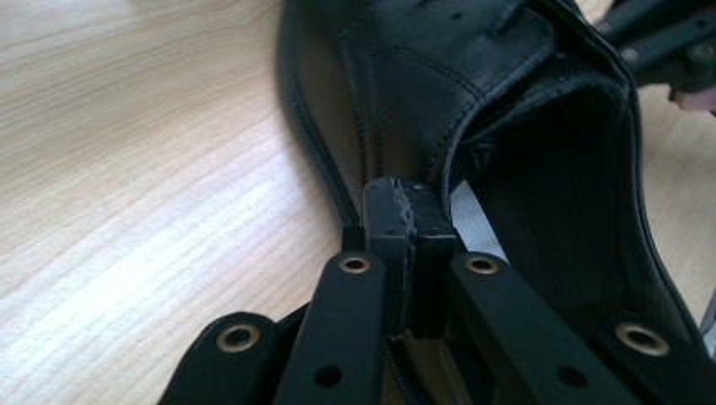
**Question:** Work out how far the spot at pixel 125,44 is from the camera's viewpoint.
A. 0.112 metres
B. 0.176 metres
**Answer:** B

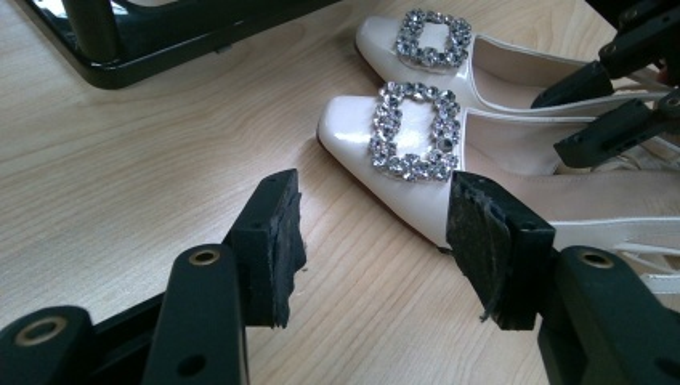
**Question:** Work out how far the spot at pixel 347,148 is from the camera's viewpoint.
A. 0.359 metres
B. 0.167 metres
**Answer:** B

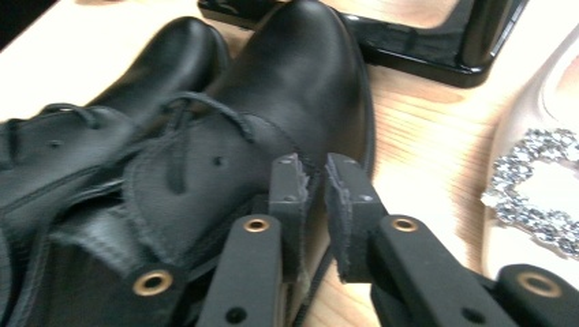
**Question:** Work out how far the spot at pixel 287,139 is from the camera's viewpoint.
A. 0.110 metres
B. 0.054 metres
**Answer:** A

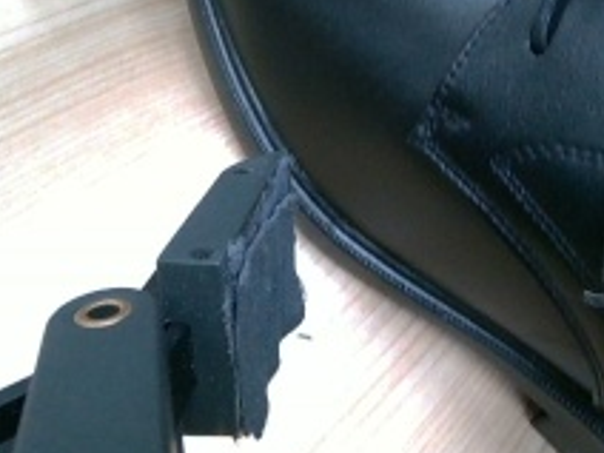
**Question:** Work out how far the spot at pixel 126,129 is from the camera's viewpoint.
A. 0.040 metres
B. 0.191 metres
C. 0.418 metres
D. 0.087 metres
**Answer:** B

